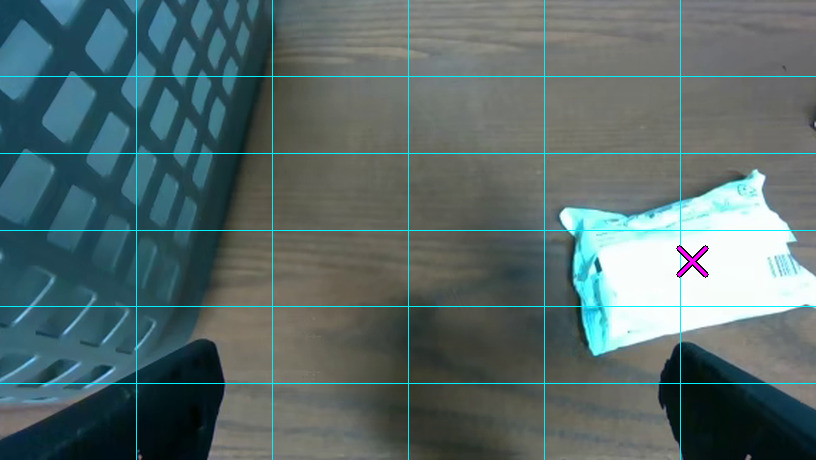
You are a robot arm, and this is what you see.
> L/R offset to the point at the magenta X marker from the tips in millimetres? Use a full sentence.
I need to move sideways to line up with the point at the magenta X marker, and the move is 131 mm to the right.
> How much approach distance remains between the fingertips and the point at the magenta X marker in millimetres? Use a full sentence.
For the fingertips to be even with the point at the magenta X marker, the arm must advance 131 mm.
